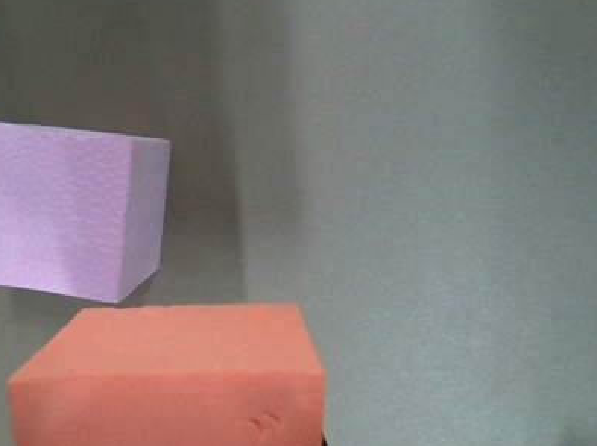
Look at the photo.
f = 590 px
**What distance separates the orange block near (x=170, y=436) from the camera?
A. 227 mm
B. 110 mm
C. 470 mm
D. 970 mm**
B. 110 mm

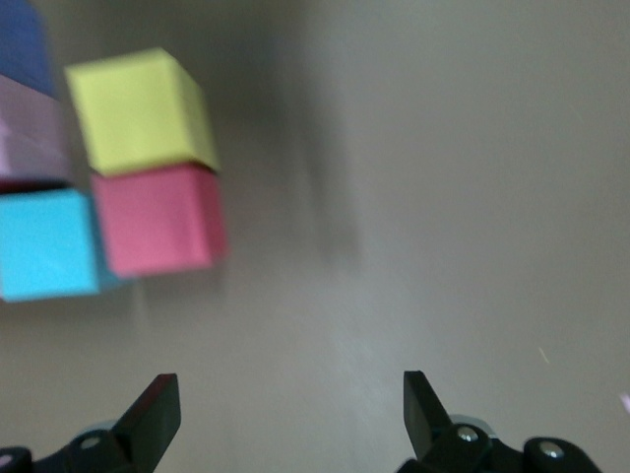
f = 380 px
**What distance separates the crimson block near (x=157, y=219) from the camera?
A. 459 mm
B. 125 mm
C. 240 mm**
C. 240 mm

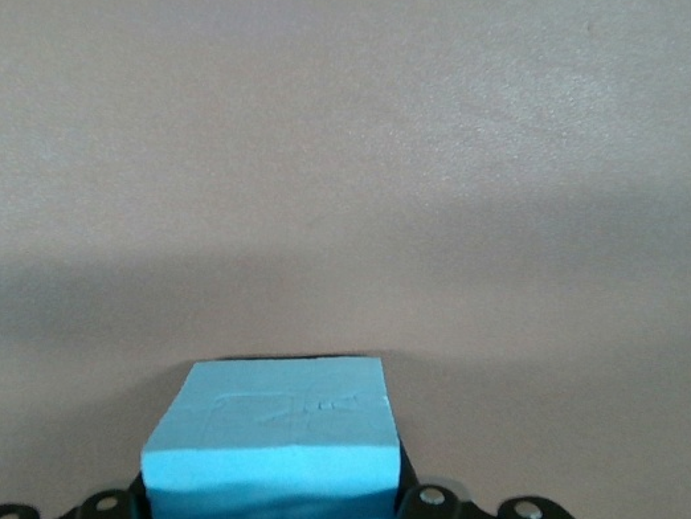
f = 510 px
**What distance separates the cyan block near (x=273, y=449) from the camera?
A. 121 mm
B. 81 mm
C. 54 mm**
A. 121 mm

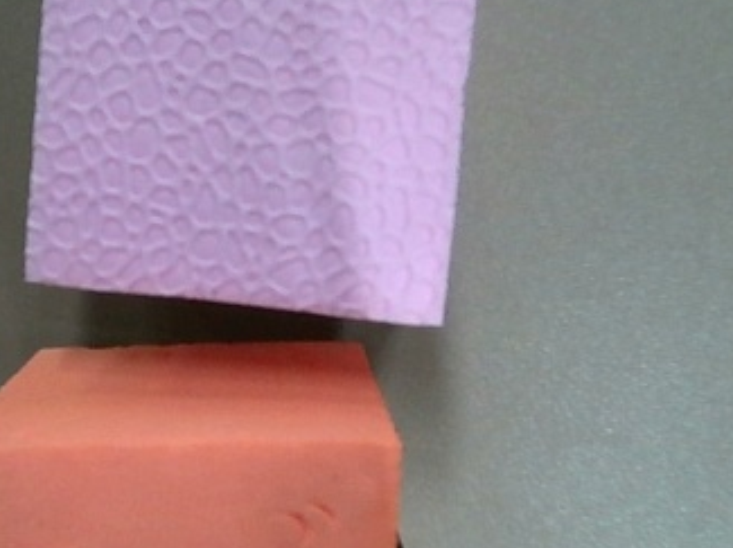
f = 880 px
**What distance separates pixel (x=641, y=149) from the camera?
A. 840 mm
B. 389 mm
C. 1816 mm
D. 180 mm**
D. 180 mm

